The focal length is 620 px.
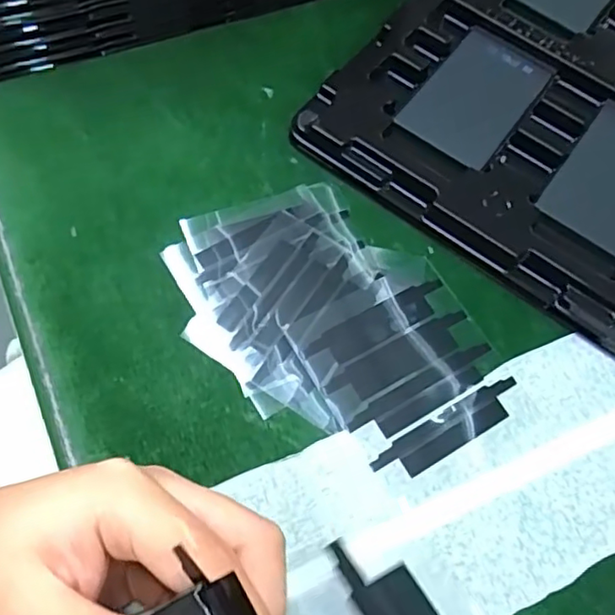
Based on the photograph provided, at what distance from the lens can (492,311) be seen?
0.295 meters

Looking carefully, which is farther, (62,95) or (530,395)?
(62,95)

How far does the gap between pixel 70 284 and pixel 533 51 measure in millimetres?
281

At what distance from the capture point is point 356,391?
10.69 inches

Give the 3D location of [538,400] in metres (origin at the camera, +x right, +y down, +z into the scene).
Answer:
(0.105, 0.042, 0.279)

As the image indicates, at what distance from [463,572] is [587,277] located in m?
0.143

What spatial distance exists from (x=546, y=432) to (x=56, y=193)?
25.5cm

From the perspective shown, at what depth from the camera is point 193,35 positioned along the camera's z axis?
0.351 m

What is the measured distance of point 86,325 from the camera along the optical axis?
0.890 ft

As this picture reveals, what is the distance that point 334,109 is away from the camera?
1.039 ft

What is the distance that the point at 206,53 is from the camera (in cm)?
34.7

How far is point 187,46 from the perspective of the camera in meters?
0.350

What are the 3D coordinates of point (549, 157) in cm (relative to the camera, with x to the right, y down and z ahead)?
(12.7, -7.8, 32.2)

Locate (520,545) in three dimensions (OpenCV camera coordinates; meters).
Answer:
(0.087, 0.097, 0.251)

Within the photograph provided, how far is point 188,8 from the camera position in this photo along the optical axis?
13.22 inches

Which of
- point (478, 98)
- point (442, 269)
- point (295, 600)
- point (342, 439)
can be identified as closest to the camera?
point (295, 600)

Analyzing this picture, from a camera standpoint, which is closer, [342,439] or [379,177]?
[342,439]

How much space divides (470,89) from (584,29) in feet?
0.285

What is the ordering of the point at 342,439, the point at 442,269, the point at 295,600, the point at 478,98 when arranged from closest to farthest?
the point at 295,600 < the point at 342,439 < the point at 442,269 < the point at 478,98

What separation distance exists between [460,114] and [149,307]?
19.1 cm

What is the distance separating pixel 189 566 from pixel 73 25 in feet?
0.914

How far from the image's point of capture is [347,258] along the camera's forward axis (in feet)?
0.983

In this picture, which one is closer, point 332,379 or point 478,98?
point 332,379
